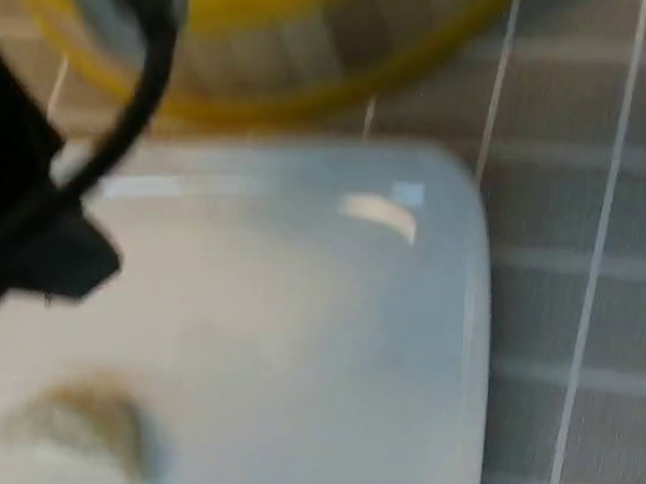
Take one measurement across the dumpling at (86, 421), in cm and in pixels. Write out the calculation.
True size ≈ 3.0 cm
Edges: (76, 454), (99, 382)
Apparent size = √((99 − 76)² + (454 − 382)²) = 76 px
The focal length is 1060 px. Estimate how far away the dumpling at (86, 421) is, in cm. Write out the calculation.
Distance = focal length × true size ÷ apparent size = 1060 × 3.0 ÷ 76 = 41.8 cm
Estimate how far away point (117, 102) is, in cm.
44.8
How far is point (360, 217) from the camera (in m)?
0.395
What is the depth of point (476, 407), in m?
0.350
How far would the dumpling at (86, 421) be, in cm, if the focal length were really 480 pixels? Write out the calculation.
Distance = focal length × true size ÷ apparent size = 480 × 3.0 ÷ 76 = 18.9 cm
